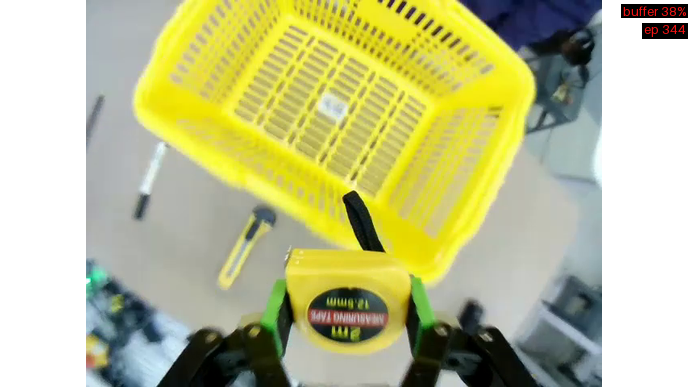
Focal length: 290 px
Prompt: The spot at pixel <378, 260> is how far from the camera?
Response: Looking through the camera, the spot at pixel <378, 260> is about 0.123 metres away.

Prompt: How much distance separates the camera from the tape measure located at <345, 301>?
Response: In camera coordinates, the tape measure located at <345, 301> has a depth of 0.119 metres.

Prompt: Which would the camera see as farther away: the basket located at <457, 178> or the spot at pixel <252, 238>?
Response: As for the basket located at <457, 178> and the spot at pixel <252, 238>, the farther away is the spot at pixel <252, 238>.

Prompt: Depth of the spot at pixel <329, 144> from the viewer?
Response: Relative to the camera, the spot at pixel <329, 144> sits at a depth of 0.425 metres.

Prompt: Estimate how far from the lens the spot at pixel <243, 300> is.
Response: The distance between the lens and the spot at pixel <243, 300> is 0.450 metres.

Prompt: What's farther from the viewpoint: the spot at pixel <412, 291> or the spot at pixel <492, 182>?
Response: Of the spot at pixel <412, 291> and the spot at pixel <492, 182>, the one sitting further away is the spot at pixel <492, 182>.

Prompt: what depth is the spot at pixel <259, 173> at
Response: As far as I can tell, the spot at pixel <259, 173> is 0.257 metres from the camera.

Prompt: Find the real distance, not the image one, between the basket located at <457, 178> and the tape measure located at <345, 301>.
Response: Going straight from the basket located at <457, 178> to the tape measure located at <345, 301> covers 0.234 metres.

